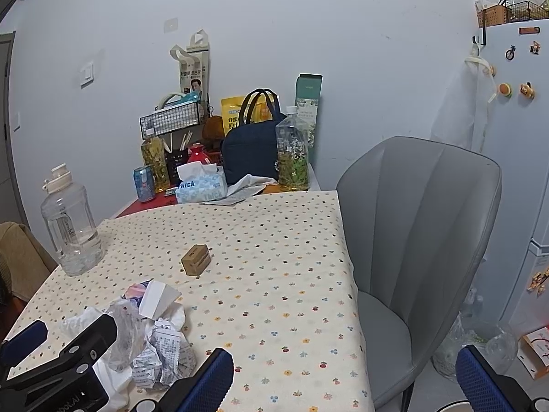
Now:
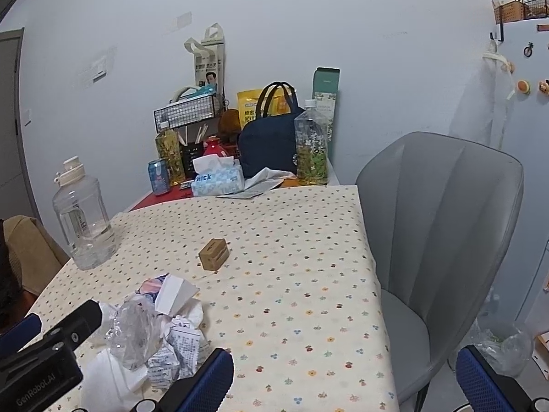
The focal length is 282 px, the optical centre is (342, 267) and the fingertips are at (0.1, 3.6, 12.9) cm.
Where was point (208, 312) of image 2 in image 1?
[190, 315]
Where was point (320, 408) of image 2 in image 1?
[295, 406]
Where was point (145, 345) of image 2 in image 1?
[130, 348]
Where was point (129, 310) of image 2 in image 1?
[114, 313]
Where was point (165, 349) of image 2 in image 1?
[148, 350]
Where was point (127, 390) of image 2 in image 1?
[113, 391]
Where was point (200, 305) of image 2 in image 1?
[182, 309]
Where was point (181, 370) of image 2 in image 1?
[163, 370]
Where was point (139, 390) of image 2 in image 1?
[124, 391]
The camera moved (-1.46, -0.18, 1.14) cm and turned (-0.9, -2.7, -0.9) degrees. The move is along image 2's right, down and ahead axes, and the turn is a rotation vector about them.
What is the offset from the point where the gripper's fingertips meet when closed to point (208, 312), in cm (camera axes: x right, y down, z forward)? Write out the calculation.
In image 1: (190, 315)
Lens distortion: too large to triangulate
Estimated depth ≈ 33.2 cm
Right of the camera ≈ -17.4 cm
Down from the camera ≈ 5.8 cm
Offset = (right, down, depth) - fingertips = (-17.4, 5.8, 33.2) - (0.1, 3.6, 12.9) = (-17.5, 2.2, 20.3) cm
Is that point where the fingertips would close? no
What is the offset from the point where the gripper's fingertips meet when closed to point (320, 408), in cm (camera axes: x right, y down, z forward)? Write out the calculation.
In image 1: (295, 406)
Lens distortion: too large to triangulate
Estimated depth ≈ 23.2 cm
Right of the camera ≈ -2.1 cm
Down from the camera ≈ 12.7 cm
Offset = (right, down, depth) - fingertips = (-2.1, 12.7, 23.2) - (0.1, 3.6, 12.9) = (-2.2, 9.1, 10.3) cm
Is that point where the fingertips would close? no
